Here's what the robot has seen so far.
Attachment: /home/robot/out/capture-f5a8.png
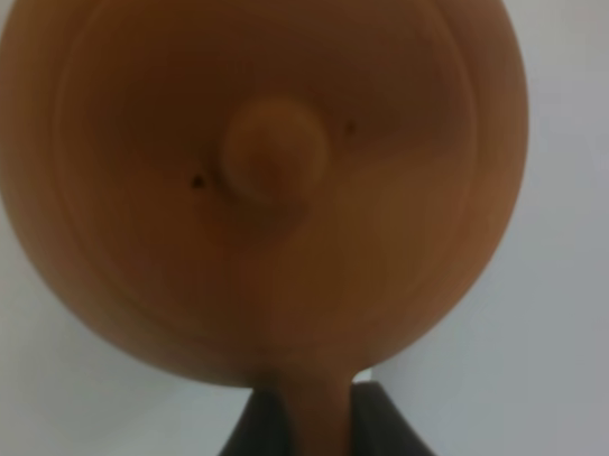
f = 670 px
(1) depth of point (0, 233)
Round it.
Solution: 14 centimetres.
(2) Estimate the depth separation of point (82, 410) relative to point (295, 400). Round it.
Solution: 6 centimetres.
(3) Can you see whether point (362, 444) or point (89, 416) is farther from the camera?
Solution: Point (89, 416).
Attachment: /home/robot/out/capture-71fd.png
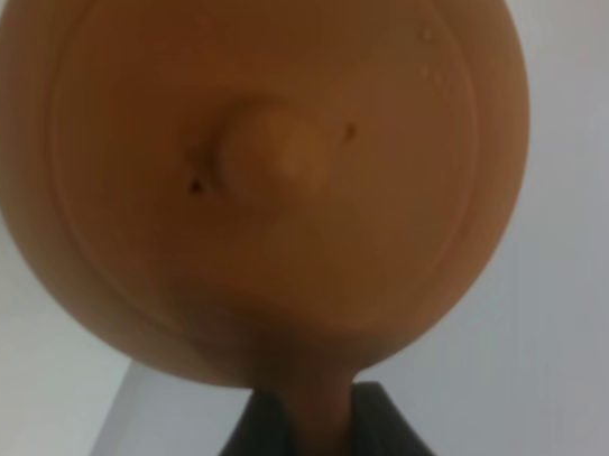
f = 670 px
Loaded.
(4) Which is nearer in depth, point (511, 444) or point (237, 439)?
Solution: Point (237, 439).
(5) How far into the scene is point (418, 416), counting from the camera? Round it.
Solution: 34 centimetres.
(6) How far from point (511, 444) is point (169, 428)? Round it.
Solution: 18 centimetres.
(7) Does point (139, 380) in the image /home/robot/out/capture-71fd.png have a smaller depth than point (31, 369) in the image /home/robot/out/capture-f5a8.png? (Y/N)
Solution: N.
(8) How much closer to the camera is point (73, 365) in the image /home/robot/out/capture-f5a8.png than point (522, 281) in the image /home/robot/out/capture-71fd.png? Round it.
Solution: 16 centimetres.
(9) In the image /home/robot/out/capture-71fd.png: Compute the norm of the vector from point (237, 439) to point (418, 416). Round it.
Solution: 26 centimetres.
